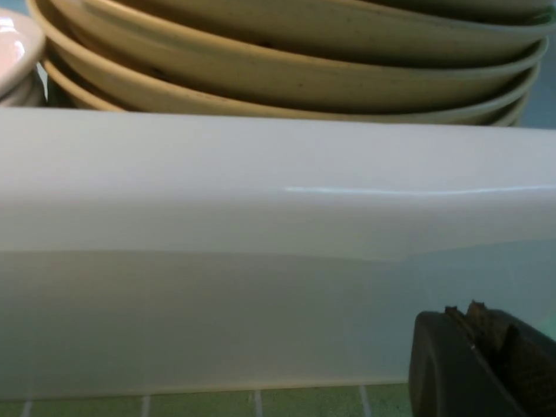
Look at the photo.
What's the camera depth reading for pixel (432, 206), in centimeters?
14.3

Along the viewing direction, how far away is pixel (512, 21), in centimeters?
18.5

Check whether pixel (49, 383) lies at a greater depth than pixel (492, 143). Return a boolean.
True

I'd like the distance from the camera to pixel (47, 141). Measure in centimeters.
12.8

